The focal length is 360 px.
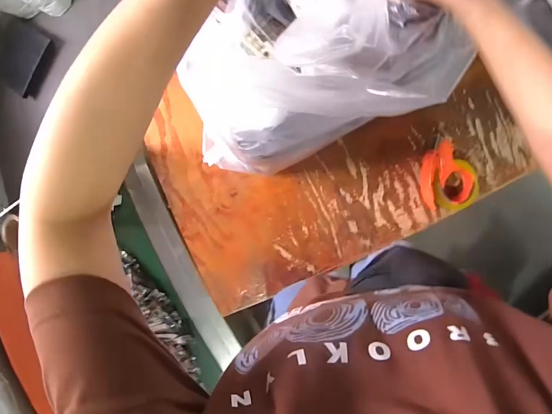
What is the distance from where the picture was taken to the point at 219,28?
44.3 centimetres

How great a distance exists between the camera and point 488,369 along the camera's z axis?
0.183 meters

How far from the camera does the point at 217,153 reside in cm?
73.9

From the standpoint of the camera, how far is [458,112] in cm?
74.4

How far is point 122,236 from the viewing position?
0.803 meters

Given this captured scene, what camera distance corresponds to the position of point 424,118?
2.458 ft

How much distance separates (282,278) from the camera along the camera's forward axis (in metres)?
0.797

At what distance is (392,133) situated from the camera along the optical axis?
0.753 m

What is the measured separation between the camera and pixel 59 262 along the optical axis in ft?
0.569
